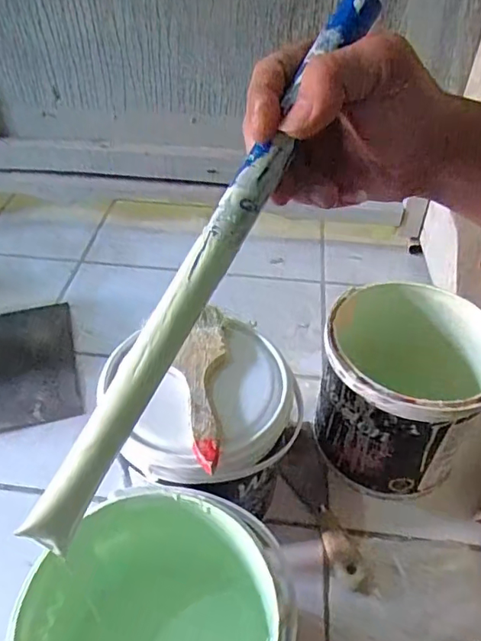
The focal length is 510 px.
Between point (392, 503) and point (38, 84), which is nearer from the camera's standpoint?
point (392, 503)

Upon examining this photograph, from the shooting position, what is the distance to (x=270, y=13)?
706 mm

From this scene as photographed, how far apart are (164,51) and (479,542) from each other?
2.592 feet

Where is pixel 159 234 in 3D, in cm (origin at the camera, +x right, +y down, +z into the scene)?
(-15.6, -16.5, 96.7)

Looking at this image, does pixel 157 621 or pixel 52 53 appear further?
pixel 52 53

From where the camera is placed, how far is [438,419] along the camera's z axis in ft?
1.579

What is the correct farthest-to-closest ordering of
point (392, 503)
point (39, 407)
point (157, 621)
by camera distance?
point (39, 407)
point (392, 503)
point (157, 621)

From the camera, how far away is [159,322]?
0.241m

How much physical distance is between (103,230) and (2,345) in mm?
301

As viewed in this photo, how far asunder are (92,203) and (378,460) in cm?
69.3

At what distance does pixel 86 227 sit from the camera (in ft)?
3.138

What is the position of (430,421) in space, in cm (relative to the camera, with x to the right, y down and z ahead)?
(17.9, 9.6, 48.4)

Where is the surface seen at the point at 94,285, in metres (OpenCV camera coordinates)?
(-0.250, -0.061, 0.860)

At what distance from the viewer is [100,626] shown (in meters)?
0.416

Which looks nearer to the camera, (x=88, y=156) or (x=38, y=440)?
(x=38, y=440)

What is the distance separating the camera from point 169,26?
75.4cm

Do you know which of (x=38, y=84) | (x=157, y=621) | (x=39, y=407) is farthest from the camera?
(x=38, y=84)

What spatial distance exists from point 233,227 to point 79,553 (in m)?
0.332

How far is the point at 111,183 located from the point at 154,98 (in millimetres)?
175

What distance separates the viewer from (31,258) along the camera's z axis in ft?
2.985

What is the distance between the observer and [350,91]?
224mm

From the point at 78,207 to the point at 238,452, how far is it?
693mm

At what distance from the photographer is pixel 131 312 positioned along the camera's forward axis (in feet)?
2.641
